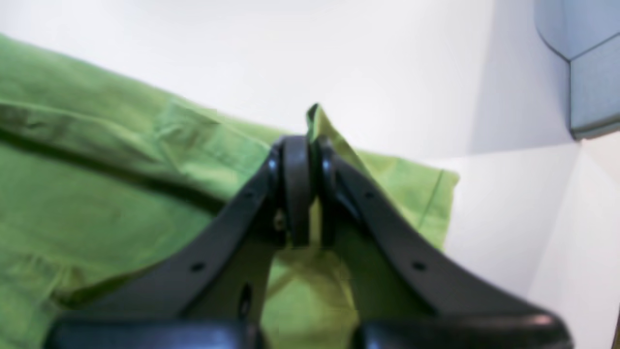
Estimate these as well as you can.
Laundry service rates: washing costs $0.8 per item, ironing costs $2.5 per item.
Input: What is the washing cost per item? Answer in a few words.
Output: $0.8 per item
Input: What is the depth separation between the point at (164, 18) and the point located at (591, 62), the farther of the two? [centimetres]
Output: ~10.9 cm
Input: is the point at (5, 223) closer than 6.7 cm to the camera
Reply YES or NO.
Output: NO
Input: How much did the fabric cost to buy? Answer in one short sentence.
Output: I can't tell its price from the photo.
Input: Estimate the distance that separates the point at (16, 222) and the point located at (591, 62). [centimetres]
Output: ~52.7 cm
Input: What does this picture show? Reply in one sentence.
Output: A dark gripper is over a crumpled piece of green fabric on a white surface, with part of a grey object at the upper right.
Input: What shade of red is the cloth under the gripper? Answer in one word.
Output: Green
